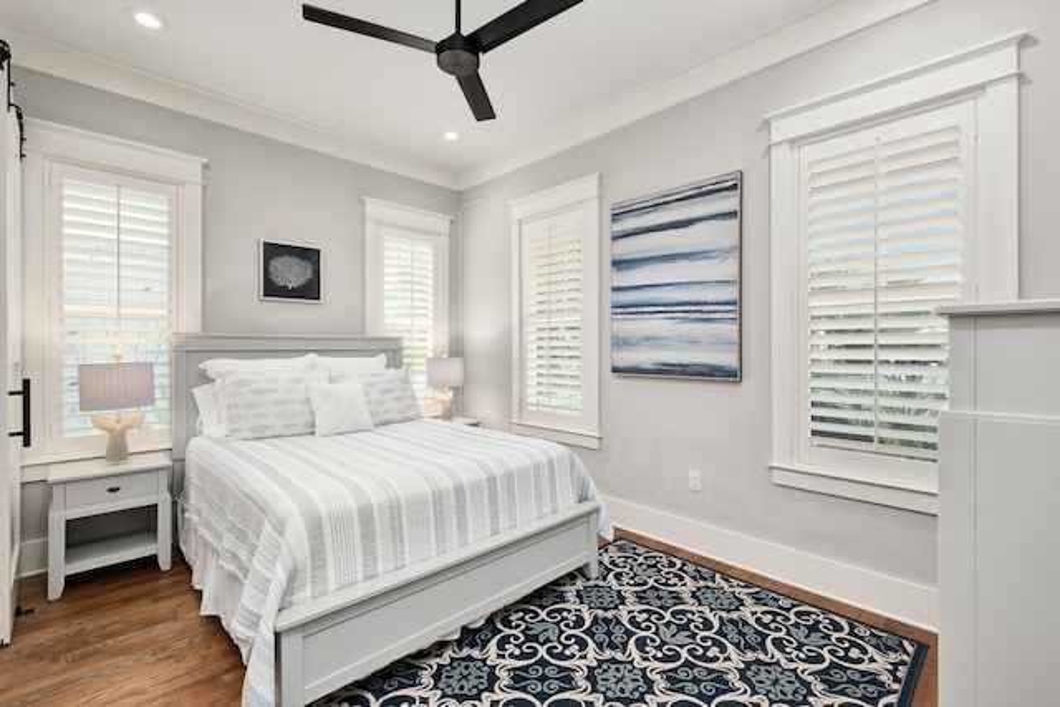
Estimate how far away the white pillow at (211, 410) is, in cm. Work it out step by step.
Endpoints: (200, 385), (213, 438)
True span ~ 33.6 cm
Span in pixels = sqrt((213 - 200)**2 + (438 - 385)**2) = 55 px
Focal length ~ 510 px
Depth = focal length * true span / span in pixels = 510 * 33.6 / 55 = 311.6 cm
